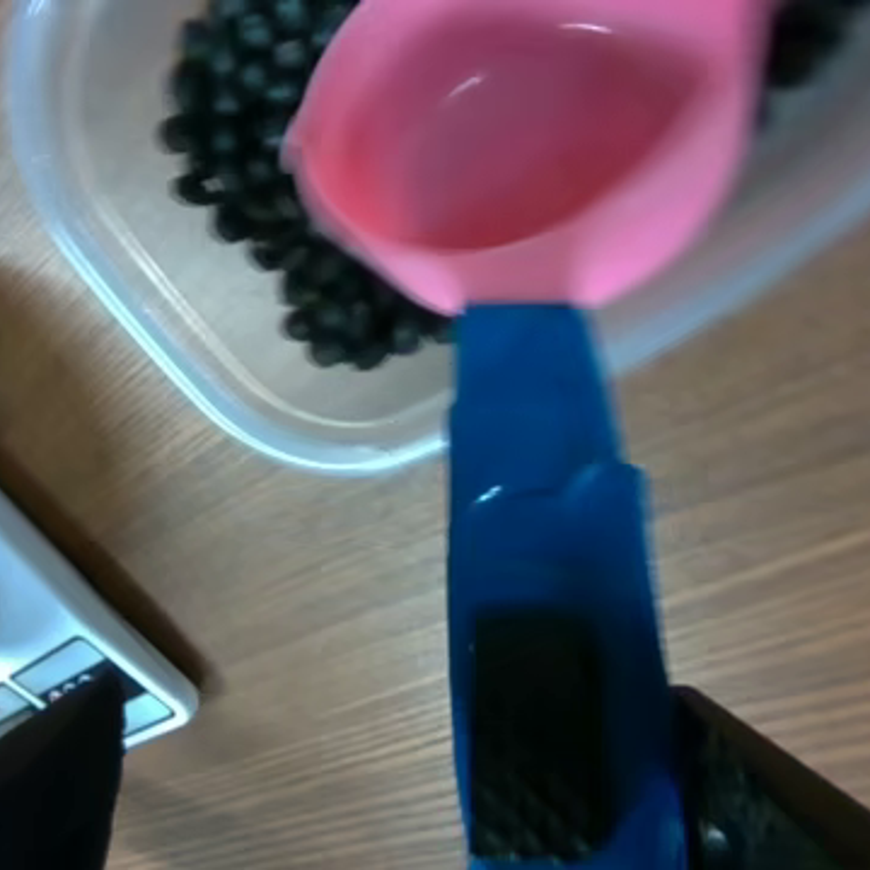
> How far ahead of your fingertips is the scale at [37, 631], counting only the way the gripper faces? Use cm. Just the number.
19.0
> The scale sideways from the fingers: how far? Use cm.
left 14.9
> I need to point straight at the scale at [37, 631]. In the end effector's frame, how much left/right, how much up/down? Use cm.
left 14.9; down 14.0
